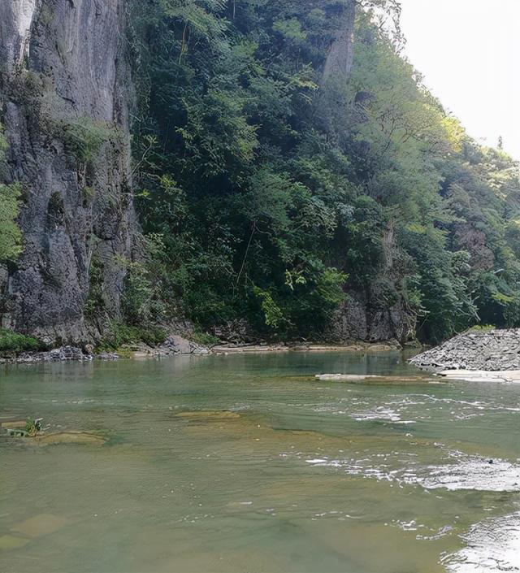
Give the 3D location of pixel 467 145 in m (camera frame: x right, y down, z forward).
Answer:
(19.90, -13.55, 54.97)

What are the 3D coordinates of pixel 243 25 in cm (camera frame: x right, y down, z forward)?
(-99, -1545, 3397)

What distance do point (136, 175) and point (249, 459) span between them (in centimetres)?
2297

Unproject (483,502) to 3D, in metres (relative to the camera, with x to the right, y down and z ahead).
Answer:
(1.63, 1.58, 4.18)

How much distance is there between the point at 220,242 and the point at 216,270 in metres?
1.52

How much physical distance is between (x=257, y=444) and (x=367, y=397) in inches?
179

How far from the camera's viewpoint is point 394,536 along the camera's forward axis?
3.54 m

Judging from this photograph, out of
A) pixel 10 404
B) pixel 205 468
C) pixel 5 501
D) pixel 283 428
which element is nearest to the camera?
pixel 5 501

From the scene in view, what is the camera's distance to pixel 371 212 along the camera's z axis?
3262 centimetres

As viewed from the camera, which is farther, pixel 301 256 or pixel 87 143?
pixel 301 256

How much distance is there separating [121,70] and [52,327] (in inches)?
516

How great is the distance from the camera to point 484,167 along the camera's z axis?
53.4 metres

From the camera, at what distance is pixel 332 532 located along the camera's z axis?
3.60m

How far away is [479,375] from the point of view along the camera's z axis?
1393cm

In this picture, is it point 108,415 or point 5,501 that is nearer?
point 5,501

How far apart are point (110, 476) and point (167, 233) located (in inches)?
899

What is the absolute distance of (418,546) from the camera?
3361mm

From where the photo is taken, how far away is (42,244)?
18.5 m

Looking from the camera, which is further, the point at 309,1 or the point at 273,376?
the point at 309,1

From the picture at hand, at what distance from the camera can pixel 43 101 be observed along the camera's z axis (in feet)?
62.0

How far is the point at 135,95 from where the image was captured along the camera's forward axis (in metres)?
26.7

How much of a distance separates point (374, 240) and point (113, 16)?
56.7 ft

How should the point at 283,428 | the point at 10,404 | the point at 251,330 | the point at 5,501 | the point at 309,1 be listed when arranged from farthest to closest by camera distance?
the point at 309,1 > the point at 251,330 > the point at 10,404 > the point at 283,428 > the point at 5,501
